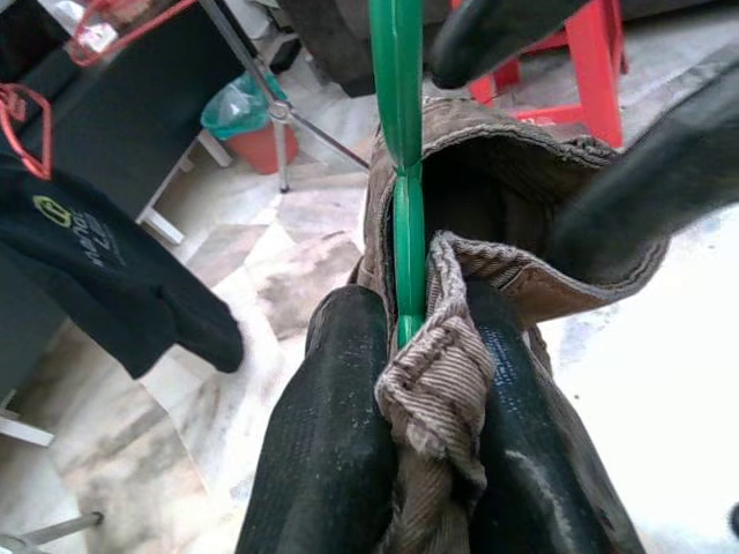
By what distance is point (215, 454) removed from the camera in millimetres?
1042

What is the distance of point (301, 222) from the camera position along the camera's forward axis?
139.4 cm

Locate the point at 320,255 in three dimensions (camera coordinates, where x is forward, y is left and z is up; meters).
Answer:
(1.277, 0.148, 0.063)

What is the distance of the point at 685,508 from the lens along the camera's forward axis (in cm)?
67.9

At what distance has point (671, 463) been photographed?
716 mm

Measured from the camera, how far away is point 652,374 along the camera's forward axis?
0.796 m

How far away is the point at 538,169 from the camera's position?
0.111m

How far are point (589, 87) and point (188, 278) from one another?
972mm

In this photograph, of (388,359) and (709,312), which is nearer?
(388,359)

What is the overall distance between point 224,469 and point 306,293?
1.493 ft

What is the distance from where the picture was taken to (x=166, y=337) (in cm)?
84.9

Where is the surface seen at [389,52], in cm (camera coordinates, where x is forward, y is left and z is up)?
(6.5, -0.2, 3.2)

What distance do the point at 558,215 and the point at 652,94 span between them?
1.318 m

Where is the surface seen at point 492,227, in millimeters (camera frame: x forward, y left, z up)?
(129, -33, 14)

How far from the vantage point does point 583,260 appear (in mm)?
97

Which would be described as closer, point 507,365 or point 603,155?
point 507,365

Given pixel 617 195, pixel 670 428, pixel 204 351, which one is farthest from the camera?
pixel 204 351

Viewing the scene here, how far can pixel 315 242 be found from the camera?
1.314 metres

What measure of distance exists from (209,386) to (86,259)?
52.2cm

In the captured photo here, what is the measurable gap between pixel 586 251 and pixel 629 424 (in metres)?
0.810

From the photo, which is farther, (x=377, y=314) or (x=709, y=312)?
(x=709, y=312)

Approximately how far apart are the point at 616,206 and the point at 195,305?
996 mm

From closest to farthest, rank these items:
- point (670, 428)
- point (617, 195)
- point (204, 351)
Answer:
point (617, 195) → point (670, 428) → point (204, 351)
